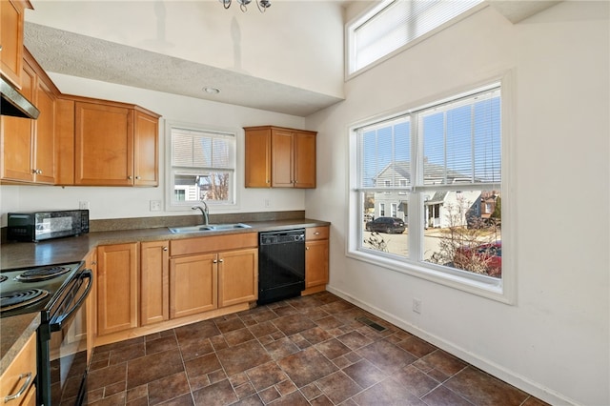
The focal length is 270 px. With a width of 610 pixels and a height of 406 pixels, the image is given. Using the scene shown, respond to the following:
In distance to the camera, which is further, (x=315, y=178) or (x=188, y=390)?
(x=315, y=178)

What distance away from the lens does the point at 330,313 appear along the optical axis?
306 centimetres

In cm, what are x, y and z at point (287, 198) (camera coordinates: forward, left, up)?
(414, 27, 7)

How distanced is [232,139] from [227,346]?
251cm

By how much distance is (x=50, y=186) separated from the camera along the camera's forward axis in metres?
2.62

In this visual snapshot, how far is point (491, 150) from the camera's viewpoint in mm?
2104

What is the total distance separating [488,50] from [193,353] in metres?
3.36

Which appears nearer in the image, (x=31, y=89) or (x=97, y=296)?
(x=31, y=89)

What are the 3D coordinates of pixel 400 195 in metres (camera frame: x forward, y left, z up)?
(2.88, -1.01, 0.08)

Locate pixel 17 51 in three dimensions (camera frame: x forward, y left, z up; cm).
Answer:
(159, 167, 88)

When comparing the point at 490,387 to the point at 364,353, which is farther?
the point at 364,353

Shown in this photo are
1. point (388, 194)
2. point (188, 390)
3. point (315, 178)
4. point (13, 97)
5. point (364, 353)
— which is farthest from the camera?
point (315, 178)

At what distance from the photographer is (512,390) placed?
1.86m

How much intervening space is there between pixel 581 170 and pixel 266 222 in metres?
3.10

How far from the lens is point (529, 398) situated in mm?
1787

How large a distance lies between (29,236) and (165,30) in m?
2.03

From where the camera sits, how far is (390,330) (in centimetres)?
268

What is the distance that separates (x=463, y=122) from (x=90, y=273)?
291 centimetres

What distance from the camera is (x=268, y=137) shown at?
361 centimetres

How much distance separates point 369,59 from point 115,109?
8.97ft

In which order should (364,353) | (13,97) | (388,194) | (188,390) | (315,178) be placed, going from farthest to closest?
1. (315,178)
2. (388,194)
3. (364,353)
4. (188,390)
5. (13,97)

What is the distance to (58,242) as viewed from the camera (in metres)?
2.25

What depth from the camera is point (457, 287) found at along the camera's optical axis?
2225mm
